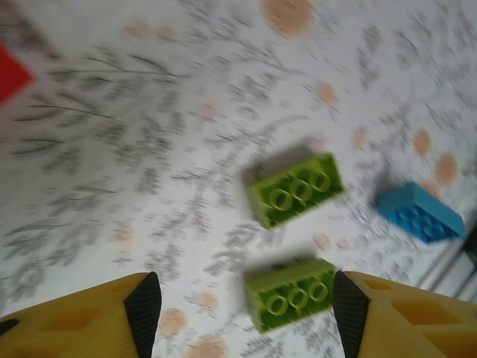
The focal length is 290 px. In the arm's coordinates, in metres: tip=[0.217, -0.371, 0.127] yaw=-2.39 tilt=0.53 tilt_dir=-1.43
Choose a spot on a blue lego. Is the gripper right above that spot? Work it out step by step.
Blue lego: pixel (419, 212)
Spot straight below the gripper: (194, 227)
Offset right in the picture ≈ 0.173 m
Offset up in the picture ≈ 0.002 m
Picture right, in the arm's axes = (cos(yaw), sin(yaw)) = (cos(-2.39), sin(-2.39)) = (-0.731, -0.683)
Picture up, in the arm's axes = (-sin(yaw), cos(yaw)) = (0.683, -0.731)
Move = offset right * picture right + offset up * picture up = 0.173 * (-0.731, -0.683) + 0.002 * (0.683, -0.731) = (-0.125, -0.120) m
Target = tip + move = (0.217, -0.371) + (-0.125, -0.120) = (0.092, -0.491) m
Distance to move = sqrt((-0.125)^2 + (-0.120)^2) = 0.173 m
Lined up (within 0.02 m)? 0.173 >= 0.02, so no
